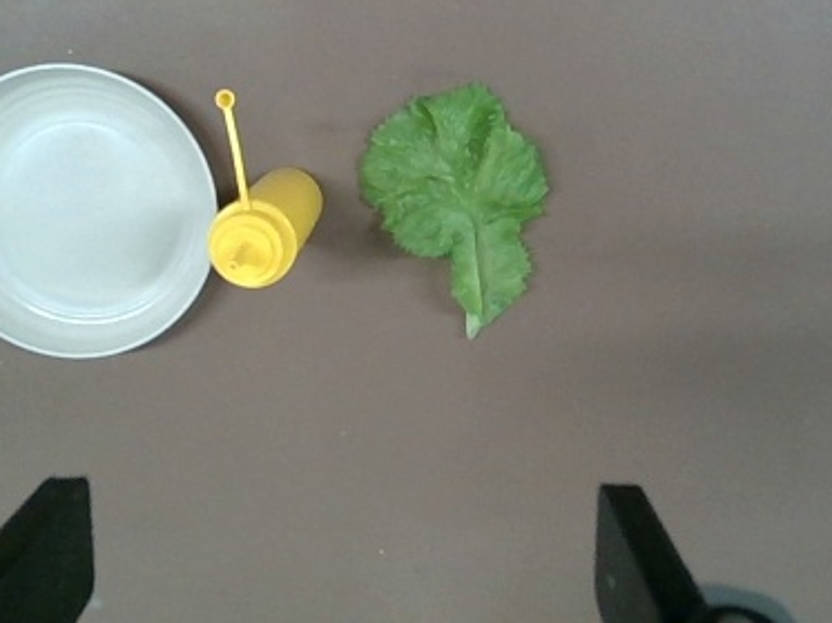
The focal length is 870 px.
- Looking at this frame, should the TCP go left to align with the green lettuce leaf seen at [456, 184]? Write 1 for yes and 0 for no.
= 0
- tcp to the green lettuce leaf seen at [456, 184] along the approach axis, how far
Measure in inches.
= 16.2
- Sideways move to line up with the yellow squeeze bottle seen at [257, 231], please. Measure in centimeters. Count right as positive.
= -6.4
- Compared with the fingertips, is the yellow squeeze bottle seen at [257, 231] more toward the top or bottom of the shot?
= top
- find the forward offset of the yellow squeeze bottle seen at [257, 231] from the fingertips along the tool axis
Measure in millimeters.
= 281
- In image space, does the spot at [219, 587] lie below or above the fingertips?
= below
